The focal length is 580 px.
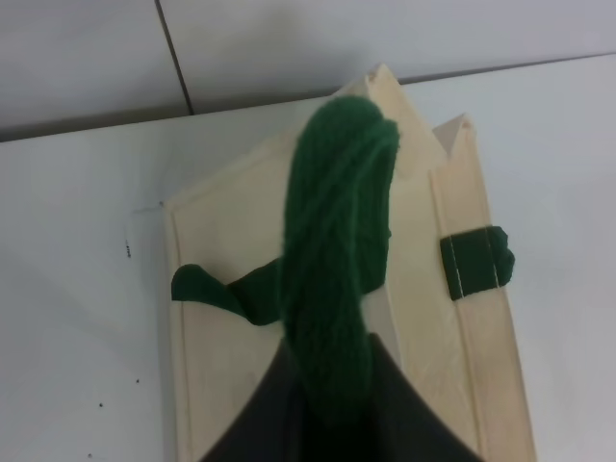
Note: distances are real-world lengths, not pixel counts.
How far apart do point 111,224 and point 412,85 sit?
0.303 m

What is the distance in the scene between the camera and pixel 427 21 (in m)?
0.524

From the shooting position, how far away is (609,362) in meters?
0.488

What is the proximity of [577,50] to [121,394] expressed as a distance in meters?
0.534

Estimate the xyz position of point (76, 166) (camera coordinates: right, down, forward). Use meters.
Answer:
(-0.206, -0.054, 0.528)

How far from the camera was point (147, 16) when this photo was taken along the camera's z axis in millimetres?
479

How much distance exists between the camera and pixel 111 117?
0.606 metres

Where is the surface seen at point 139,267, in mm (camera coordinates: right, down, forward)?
(-144, 34, 503)

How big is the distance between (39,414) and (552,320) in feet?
1.391

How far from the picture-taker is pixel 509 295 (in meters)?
0.501

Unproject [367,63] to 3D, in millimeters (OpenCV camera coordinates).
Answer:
(58, -159, 570)

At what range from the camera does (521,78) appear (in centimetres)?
55.6

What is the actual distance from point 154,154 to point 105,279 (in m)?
0.120

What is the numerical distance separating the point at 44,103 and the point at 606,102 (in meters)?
0.532

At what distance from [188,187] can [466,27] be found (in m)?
0.291

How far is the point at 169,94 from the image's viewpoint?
580mm

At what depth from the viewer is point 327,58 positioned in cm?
55.6

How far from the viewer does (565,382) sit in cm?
48.3
